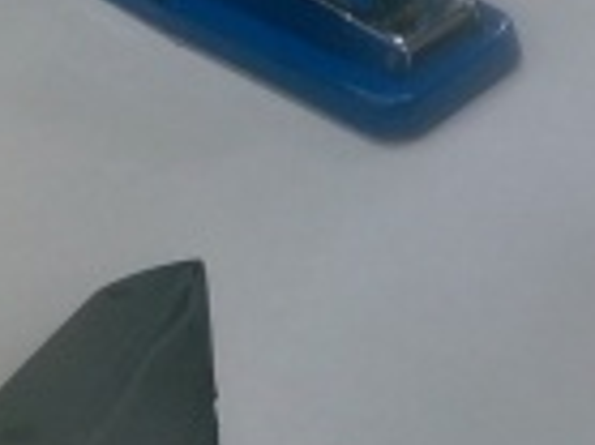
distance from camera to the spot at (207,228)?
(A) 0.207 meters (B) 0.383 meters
(A)
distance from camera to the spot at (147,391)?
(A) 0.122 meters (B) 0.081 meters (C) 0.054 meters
(B)
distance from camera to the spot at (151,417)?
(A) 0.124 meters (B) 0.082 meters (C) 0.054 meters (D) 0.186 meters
(B)
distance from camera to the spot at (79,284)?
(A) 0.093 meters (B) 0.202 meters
(B)
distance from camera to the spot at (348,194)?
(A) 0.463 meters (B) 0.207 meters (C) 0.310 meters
(B)
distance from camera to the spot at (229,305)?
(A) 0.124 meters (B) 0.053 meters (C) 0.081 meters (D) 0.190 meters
(D)
